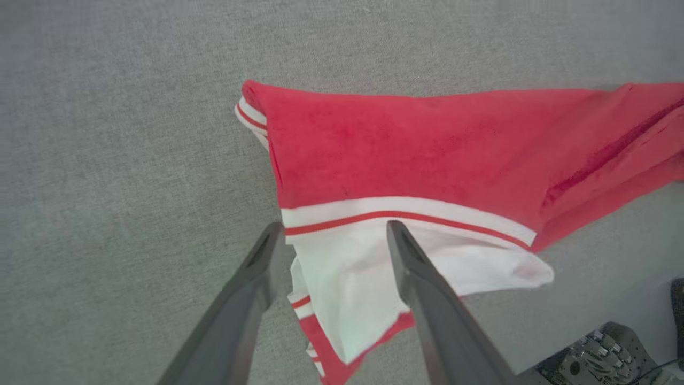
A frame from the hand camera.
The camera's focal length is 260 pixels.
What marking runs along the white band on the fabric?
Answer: A thin red stripe
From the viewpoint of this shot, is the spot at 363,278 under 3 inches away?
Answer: No.
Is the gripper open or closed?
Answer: Open
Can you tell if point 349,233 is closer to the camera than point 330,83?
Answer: Yes.
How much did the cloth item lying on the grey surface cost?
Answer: Can't tell from the photo
